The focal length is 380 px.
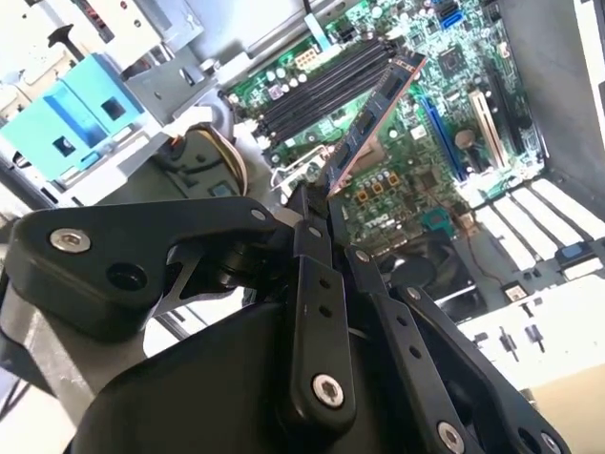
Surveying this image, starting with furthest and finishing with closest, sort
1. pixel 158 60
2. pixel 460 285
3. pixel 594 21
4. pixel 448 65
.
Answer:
pixel 448 65 → pixel 460 285 → pixel 158 60 → pixel 594 21

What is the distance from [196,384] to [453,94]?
0.369m

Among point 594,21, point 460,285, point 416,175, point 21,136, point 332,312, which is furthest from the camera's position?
point 416,175

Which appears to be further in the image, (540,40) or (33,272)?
(540,40)

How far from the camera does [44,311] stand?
6.5cm

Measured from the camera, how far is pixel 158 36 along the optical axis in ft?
0.673

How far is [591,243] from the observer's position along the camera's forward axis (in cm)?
30.7

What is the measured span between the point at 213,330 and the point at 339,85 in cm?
31.9

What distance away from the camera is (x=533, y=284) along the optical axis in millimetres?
297

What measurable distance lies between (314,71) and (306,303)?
30.9 centimetres

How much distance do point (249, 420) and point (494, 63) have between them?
383mm

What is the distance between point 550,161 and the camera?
38.8cm

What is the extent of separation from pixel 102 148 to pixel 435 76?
289 millimetres

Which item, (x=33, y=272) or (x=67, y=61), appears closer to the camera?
(x=33, y=272)

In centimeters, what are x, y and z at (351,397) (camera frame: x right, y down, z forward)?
(0.8, 2.9, 6.4)

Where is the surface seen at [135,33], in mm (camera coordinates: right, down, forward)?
(-91, -106, 204)

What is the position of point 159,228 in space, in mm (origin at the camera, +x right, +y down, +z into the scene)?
(-32, 0, 85)

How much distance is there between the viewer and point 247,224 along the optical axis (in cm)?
10.5

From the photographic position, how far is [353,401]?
0.209 ft

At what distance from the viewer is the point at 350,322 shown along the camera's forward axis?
10.2cm

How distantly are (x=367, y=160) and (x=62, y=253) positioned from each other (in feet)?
1.149

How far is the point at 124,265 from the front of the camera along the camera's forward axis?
72mm

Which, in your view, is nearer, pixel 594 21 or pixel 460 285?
pixel 594 21
